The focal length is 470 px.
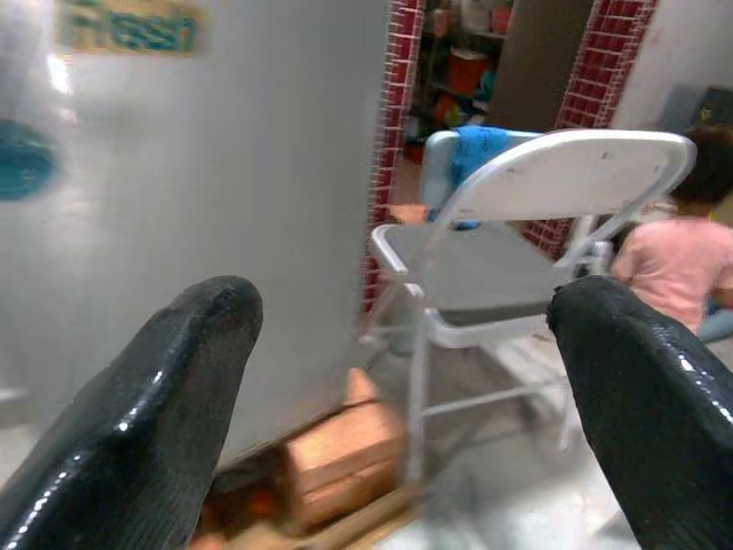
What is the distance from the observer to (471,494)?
931mm

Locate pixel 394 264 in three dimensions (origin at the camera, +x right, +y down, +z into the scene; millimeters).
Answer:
(54, -15, 900)

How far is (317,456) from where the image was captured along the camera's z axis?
2.569 ft

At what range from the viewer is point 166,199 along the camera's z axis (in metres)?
0.46

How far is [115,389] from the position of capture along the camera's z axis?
2.38 inches

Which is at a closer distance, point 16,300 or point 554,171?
point 16,300

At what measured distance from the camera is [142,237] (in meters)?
0.47

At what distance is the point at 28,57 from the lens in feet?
1.14

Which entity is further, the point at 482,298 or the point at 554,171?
the point at 482,298

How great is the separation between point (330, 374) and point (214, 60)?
0.53 metres

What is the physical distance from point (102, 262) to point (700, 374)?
0.50 m

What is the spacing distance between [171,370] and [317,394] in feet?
2.49

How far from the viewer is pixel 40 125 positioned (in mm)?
373

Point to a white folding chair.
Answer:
(540, 218)

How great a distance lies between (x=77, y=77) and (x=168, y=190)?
0.12 metres

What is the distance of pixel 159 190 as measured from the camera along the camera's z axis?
0.46 m

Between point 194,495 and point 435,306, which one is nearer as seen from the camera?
point 194,495

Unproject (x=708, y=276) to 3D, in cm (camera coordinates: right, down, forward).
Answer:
(86.9, 1.2, 116.5)
